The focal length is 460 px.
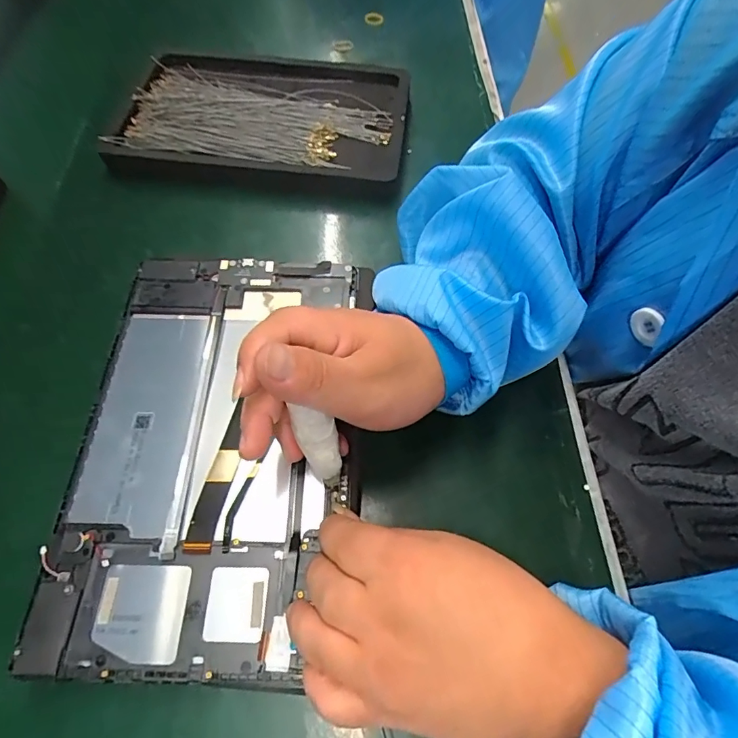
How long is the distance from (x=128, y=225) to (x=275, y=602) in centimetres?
31.0

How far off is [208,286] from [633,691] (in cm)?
29.5

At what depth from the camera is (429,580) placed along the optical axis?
0.174 meters

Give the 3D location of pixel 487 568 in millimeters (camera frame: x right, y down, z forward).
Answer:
(47, 78, 182)

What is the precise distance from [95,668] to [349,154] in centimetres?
38.7

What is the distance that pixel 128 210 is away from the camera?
0.375 metres

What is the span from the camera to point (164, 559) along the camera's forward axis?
230mm

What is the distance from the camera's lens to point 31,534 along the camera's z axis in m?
0.277

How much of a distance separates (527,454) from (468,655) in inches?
5.72

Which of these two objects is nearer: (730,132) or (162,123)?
(730,132)

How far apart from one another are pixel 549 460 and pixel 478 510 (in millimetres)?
55

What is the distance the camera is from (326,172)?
381mm

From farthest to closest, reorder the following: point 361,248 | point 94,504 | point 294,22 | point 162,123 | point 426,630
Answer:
point 294,22 → point 162,123 → point 361,248 → point 94,504 → point 426,630

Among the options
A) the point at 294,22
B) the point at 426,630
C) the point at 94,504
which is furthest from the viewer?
the point at 294,22

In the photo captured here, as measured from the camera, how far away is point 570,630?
16.9 cm

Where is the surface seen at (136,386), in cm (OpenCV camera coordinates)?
(-13.9, 1.1, 27.6)

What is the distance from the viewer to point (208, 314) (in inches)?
11.88

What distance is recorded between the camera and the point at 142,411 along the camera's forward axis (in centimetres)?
26.9

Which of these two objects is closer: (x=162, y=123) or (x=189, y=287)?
(x=189, y=287)

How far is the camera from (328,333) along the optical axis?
200 millimetres

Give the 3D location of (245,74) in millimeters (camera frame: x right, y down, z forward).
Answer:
(-125, -297, 467)

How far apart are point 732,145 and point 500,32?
2.663 ft

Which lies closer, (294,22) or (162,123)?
(162,123)
